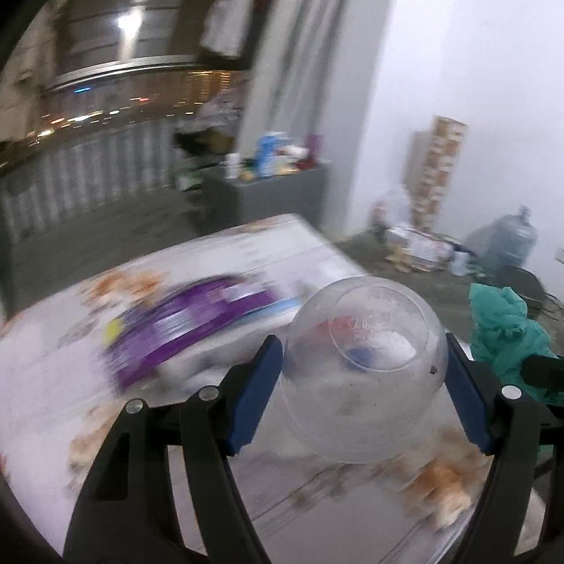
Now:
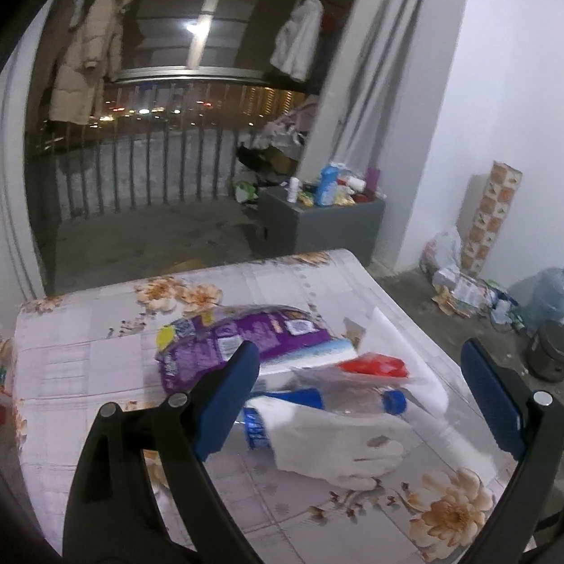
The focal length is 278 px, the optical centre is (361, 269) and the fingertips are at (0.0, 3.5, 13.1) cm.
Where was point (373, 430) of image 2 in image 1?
[340, 393]
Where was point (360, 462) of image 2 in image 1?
[333, 433]
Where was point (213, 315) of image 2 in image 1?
[155, 298]
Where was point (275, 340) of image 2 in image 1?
[216, 311]
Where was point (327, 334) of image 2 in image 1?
[269, 295]
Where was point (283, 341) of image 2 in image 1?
[223, 310]
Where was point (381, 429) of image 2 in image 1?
[347, 392]
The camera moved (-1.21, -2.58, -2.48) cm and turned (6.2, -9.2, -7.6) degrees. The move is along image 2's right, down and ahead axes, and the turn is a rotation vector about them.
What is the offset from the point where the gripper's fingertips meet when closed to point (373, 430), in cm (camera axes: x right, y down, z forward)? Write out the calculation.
Same point in image 1: (340, 393)
Lens distortion: too large to triangulate
Depth by eye ≈ 23.4 cm
Right of the camera ≈ 1.1 cm
Down from the camera ≈ 15.4 cm
From the fingertips = (right, down, depth) − fingertips = (1.1, 15.4, 23.4) − (0.0, 3.5, 13.1) = (1.1, 11.9, 10.3) cm
Would closing now pinch that exact spot? no
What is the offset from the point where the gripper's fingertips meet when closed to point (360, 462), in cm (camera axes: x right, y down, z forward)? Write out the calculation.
Same point in image 1: (333, 433)
Lens distortion: too large to triangulate
Depth by eye ≈ 22.9 cm
Right of the camera ≈ -0.1 cm
Down from the camera ≈ 19.4 cm
From the fingertips = (right, down, depth) − fingertips = (-0.1, 19.4, 22.9) − (0.0, 3.5, 13.1) = (-0.1, 15.9, 9.8) cm
Would closing now pinch that exact spot? no
